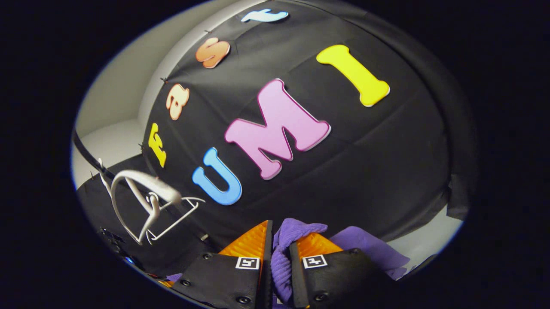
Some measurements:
What distance is the point at column 305, row 113 from the camera at? -> Roughly 41.0 centimeters from the viewpoint.
Which one is more in the foreground, the point at column 360, row 211 or the point at column 209, row 224? -> It's the point at column 360, row 211.
Is the point at column 259, row 131 nearer to the point the photo was taken from than the point at column 206, row 142? Yes or no? -> yes
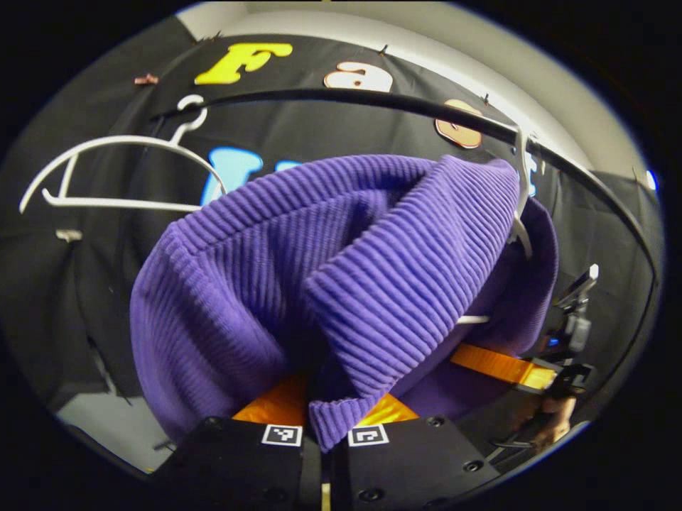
What distance is the point at column 405, row 348 from the camera at? -> Roughly 6.1 centimeters from the viewpoint.
Which one is more in the foreground, the point at column 293, row 362 or the point at column 200, row 292? -> It's the point at column 200, row 292.
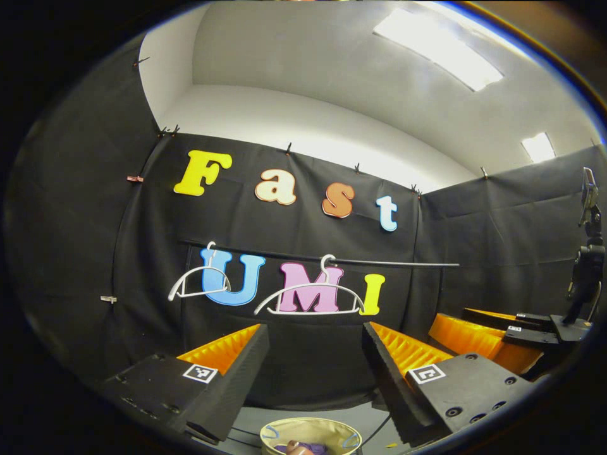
What distance is the point at column 410, row 198 from the camera at? -> Roughly 122.7 centimeters from the viewpoint.
Which one is more in the foreground, the point at column 355, row 283 or the point at column 310, row 102? -> It's the point at column 355, row 283.
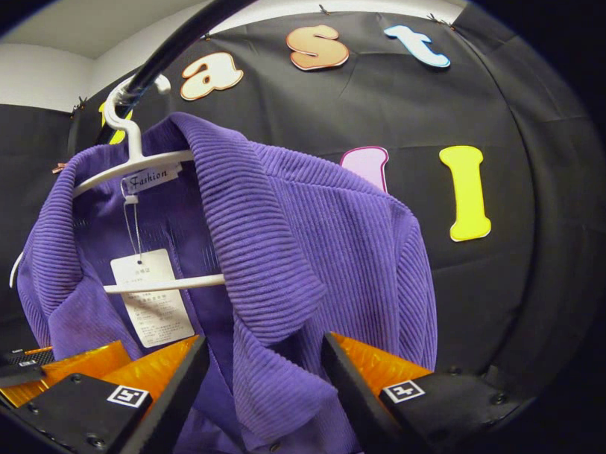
What distance is the purple ribbed jacket located at column 289, row 254 from the camera at? -> Roughly 10.7 centimeters from the viewpoint.
Which one is more in the foreground, the point at column 157, row 112 or the point at column 361, row 275? -> It's the point at column 361, row 275.
